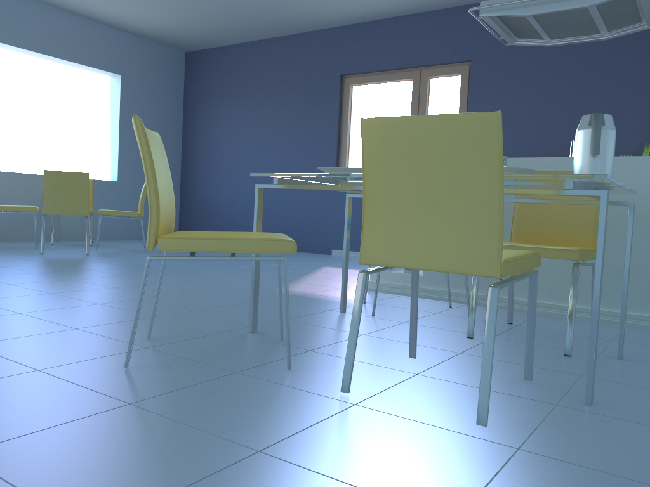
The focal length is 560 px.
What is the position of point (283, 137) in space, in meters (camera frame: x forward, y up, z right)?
(6.58, 1.24, -0.49)

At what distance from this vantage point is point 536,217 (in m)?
2.42

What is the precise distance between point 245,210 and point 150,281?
12.0 ft

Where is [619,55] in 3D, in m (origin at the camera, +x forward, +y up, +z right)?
(4.61, 1.54, 2.41)

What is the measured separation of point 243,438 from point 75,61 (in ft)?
20.4

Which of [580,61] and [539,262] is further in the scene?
[580,61]

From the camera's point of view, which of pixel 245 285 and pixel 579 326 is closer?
pixel 579 326

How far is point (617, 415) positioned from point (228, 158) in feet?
20.3

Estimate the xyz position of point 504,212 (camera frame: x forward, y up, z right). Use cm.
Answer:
(297, 17, 95)

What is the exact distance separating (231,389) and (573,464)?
0.80m

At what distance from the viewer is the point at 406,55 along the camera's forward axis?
5.69 metres

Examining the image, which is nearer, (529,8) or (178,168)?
(529,8)

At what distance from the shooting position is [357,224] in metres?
6.04

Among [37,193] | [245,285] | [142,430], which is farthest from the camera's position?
[37,193]

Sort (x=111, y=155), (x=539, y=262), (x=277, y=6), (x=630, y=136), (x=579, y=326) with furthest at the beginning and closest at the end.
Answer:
(x=111, y=155) → (x=277, y=6) → (x=630, y=136) → (x=579, y=326) → (x=539, y=262)

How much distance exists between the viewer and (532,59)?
5001mm

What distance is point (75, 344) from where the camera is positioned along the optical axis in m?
1.79

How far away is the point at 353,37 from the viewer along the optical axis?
6.03 m

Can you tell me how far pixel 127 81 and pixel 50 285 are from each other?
4.48m

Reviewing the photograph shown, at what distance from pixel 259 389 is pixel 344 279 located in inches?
47.9

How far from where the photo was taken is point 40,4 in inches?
231

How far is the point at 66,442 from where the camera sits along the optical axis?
106cm

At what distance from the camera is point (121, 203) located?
685 centimetres
